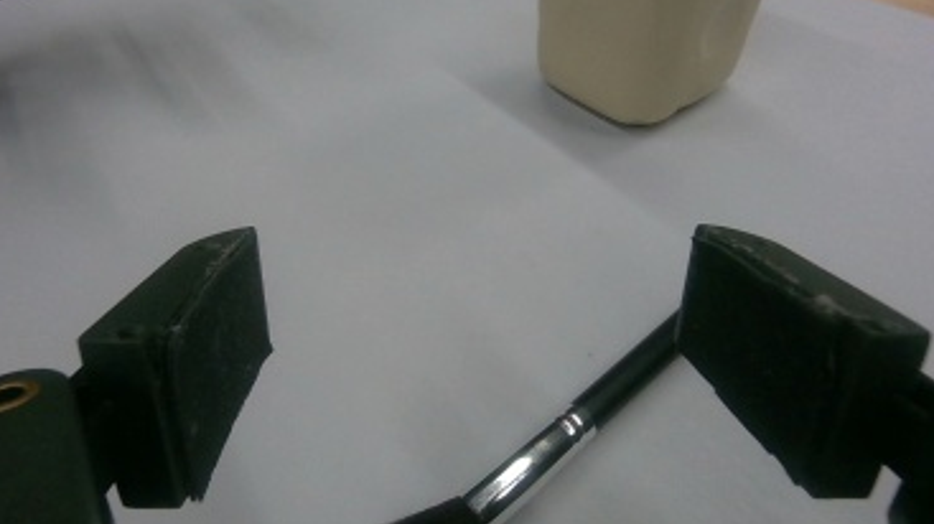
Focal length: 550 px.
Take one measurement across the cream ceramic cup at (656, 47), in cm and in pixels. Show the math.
True size ~ 9.4 cm
Opposite edges: (538, 47), (741, 47)
Size in pixels = 741 - 538 = 203 px
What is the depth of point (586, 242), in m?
0.222
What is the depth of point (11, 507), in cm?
5.1
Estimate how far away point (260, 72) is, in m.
0.345
